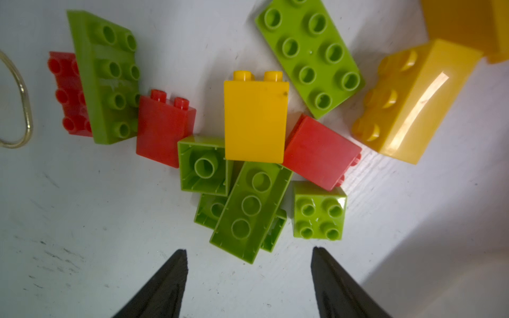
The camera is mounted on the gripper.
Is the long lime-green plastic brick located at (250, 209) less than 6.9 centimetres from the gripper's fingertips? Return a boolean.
true
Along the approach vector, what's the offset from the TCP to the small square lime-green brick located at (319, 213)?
~0.026 metres
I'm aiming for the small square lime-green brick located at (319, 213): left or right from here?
right
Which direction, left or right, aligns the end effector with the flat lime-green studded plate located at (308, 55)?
right
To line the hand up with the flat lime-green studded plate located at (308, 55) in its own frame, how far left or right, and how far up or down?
right by 0.033 metres and up by 0.090 metres
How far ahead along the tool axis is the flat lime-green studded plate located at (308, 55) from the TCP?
~0.048 metres
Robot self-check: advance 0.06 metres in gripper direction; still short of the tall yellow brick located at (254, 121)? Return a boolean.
false
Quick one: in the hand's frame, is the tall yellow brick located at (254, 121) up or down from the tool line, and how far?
up by 0.062 metres
